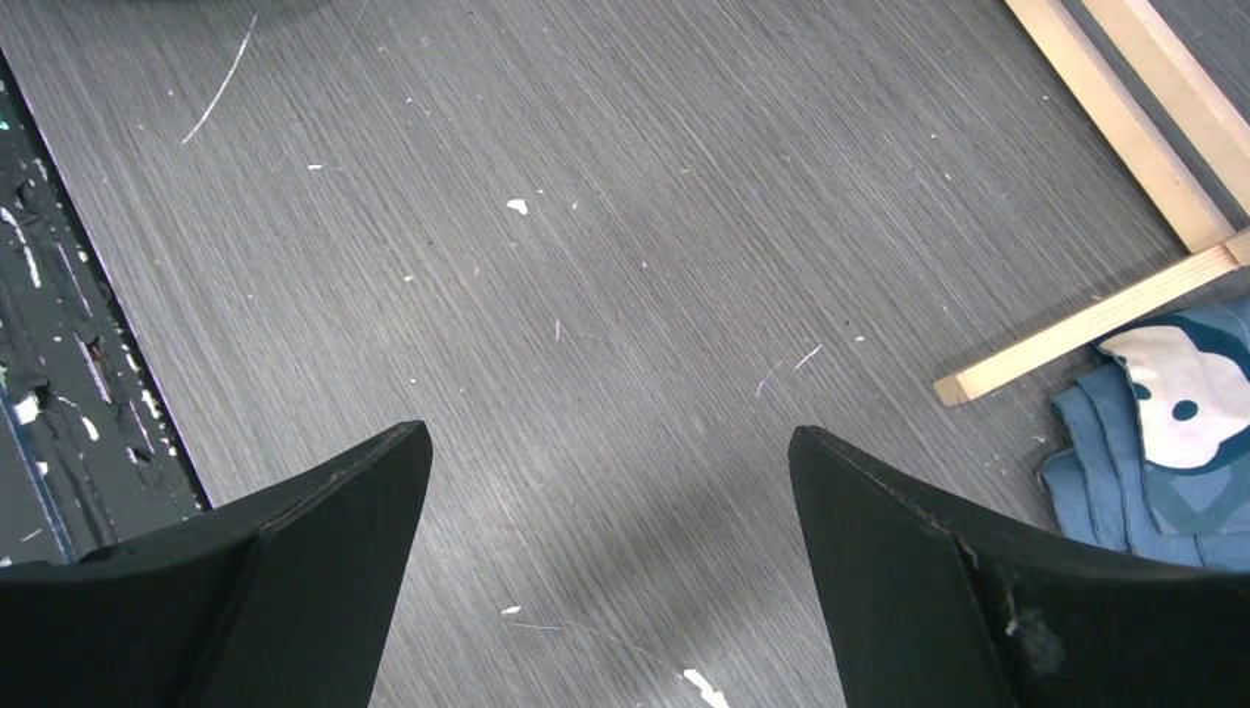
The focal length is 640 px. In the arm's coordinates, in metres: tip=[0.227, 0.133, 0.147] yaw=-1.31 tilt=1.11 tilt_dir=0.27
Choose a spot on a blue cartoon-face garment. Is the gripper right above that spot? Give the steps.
Blue cartoon-face garment: pixel (1182, 357)
Spot straight below the gripper: (616, 475)
Offset right in the image ≈ 0.224 m
Offset up in the image ≈ 0.042 m
Image right, in the arm's axes = (cos(yaw), sin(yaw)) = (cos(-1.31), sin(-1.31)) = (0.258, -0.966)
Image up, in the arm's axes = (-sin(yaw), cos(yaw)) = (0.966, 0.258)
Move = offset right * image right + offset up * image up = 0.224 * (0.258, -0.966) + 0.042 * (0.966, 0.258) = (0.098, -0.206) m
Target = tip + move = (0.227, 0.133) + (0.098, -0.206) = (0.325, -0.073) m
Distance to move = sqrt(0.098^2 + (-0.206)^2) = 0.228 m
Lined up (within 0.02 m)? 0.228 >= 0.02, so no
